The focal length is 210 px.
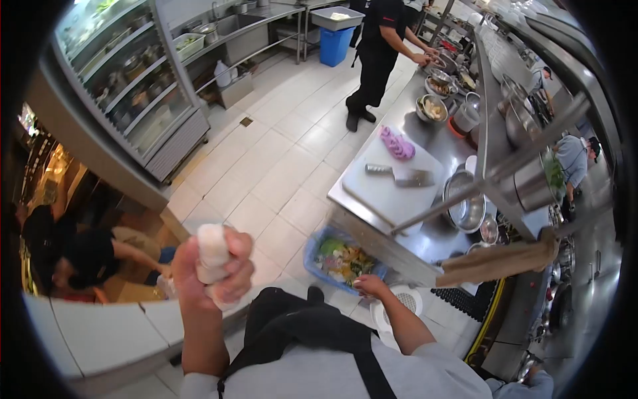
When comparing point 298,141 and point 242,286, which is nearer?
point 242,286

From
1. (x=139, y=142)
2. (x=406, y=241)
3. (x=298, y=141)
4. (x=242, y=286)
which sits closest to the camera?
(x=242, y=286)

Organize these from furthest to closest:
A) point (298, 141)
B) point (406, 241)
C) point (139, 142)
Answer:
point (298, 141), point (139, 142), point (406, 241)

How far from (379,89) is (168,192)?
6.390 ft

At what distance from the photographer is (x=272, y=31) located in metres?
2.040

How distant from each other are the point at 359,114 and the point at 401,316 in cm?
180.6

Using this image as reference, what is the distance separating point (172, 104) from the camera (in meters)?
1.167

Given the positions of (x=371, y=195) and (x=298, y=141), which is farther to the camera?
(x=298, y=141)

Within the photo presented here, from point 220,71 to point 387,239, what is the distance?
6.063 feet

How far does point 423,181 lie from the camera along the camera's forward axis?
75.9cm

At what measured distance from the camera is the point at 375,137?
808 millimetres

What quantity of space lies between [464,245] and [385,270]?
47.7 cm

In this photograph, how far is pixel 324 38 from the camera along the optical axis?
5.900ft

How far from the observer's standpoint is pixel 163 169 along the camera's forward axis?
1.292 m

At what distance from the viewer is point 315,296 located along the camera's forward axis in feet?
4.060

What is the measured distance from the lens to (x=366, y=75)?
135.7 cm

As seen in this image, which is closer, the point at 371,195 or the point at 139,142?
the point at 371,195

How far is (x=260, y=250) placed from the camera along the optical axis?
1388mm

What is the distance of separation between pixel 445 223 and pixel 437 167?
283 millimetres

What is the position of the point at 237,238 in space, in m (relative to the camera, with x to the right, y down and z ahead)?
(-0.083, 0.045, 0.198)

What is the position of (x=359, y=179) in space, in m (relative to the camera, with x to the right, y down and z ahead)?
(0.149, -0.055, 0.728)

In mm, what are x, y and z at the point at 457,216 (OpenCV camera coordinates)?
(583, 91, 702)

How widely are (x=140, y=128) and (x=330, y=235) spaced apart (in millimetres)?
1569
